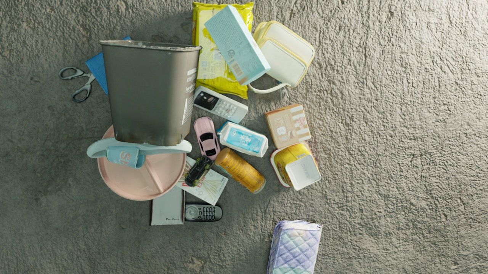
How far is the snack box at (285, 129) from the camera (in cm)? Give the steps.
Edges: (269, 131), (306, 120)
Physical size ≈ 10.4 cm
Size in the image = √((306 − 269)² + (131 − 120)²) = 39 px
Focal length ≈ 350 px
Distance = focal length × physical size ÷ size in the image = 350 × 10.4 ÷ 39 = 93.3 cm
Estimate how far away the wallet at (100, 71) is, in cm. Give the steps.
Edges: (87, 66), (131, 38)
Physical size ≈ 13.3 cm
Size in the image = √((131 − 87)² + (66 − 38)²) = 52 px
Distance = focal length × physical size ÷ size in the image = 350 × 13.3 ÷ 52 = 89.5 cm
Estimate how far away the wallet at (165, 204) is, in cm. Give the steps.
Edges: (174, 186), (174, 224)
Physical size ≈ 10.5 cm
Size in the image = 224 − 186 = 38 px
Distance = focal length × physical size ÷ size in the image = 350 × 10.5 ÷ 38 = 96.7 cm
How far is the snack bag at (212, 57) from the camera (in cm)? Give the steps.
Edges: (222, 4), (222, 93)
Physical size ≈ 23.0 cm
Size in the image = 93 − 4 = 89 px
Distance = focal length × physical size ÷ size in the image = 350 × 23.0 ÷ 89 = 90.4 cm
